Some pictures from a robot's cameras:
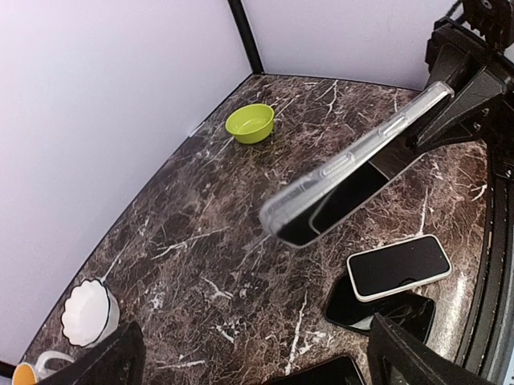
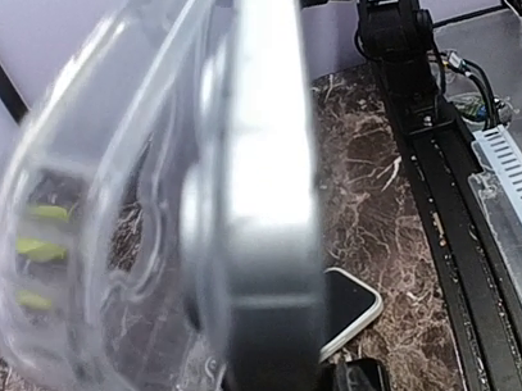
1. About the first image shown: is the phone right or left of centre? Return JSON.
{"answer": "right"}
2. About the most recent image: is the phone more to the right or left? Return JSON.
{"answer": "right"}
